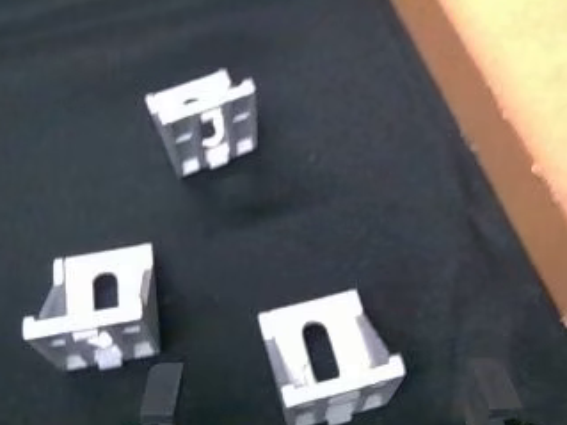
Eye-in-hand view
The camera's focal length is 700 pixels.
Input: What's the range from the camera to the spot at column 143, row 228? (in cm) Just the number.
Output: 26.4
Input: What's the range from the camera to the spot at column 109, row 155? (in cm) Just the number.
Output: 27.7
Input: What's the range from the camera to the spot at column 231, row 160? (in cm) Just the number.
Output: 27.6
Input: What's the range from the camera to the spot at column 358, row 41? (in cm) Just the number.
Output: 30.3
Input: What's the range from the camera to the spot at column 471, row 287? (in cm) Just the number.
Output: 25.5
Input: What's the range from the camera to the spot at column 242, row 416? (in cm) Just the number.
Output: 23.6
